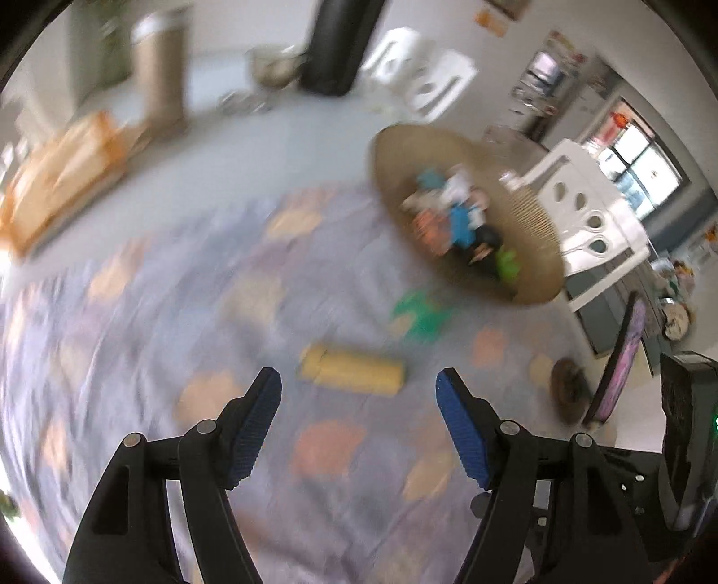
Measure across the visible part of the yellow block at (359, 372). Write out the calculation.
True span ~ 8.1 cm
Edge pixels: (301, 361), (404, 381)
Span in the image = sqrt((404 - 301)**2 + (381 - 361)**2) = 105 px
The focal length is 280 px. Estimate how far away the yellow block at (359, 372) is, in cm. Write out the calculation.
Depth = focal length * true span / span in the image = 280 * 8.1 / 105 = 21.6 cm
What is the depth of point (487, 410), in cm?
8.1
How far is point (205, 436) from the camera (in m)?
0.07
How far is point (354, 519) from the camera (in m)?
0.16
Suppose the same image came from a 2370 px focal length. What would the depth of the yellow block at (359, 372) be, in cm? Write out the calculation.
Depth = focal length * true span / span in the image = 2370 * 8.1 / 105 = 182.8 cm
